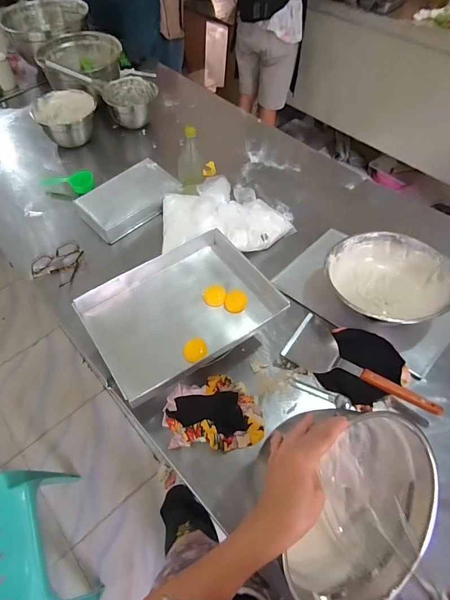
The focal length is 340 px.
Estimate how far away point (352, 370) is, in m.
0.607
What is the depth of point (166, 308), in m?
0.627
